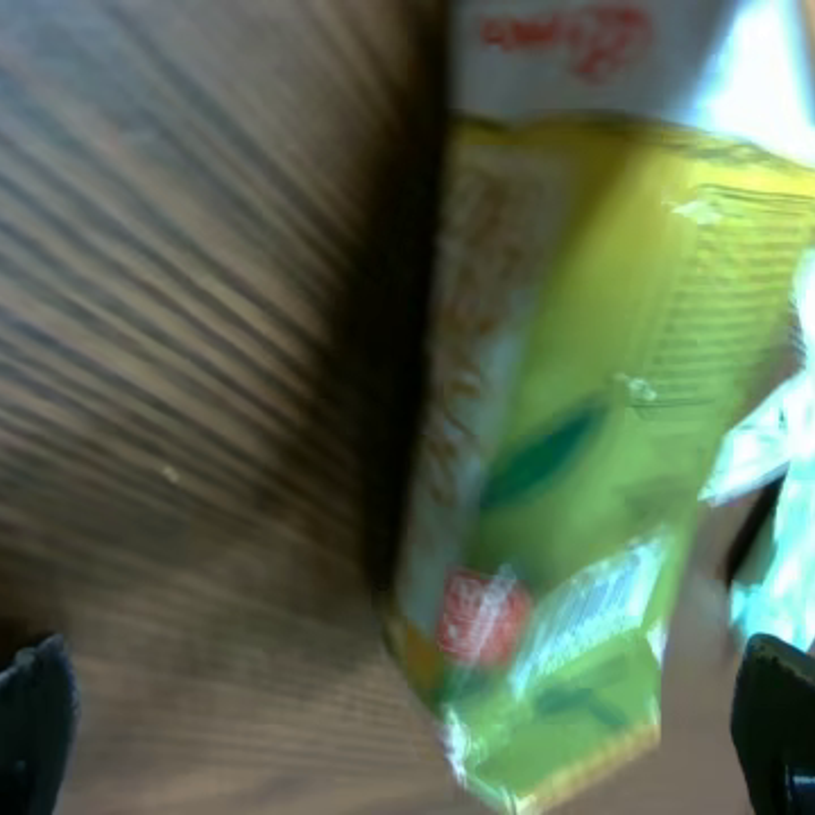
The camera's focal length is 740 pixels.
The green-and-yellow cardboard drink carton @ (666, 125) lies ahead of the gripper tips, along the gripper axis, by 24 millimeters.
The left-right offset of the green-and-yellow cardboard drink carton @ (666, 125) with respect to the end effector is 33 millimeters right.
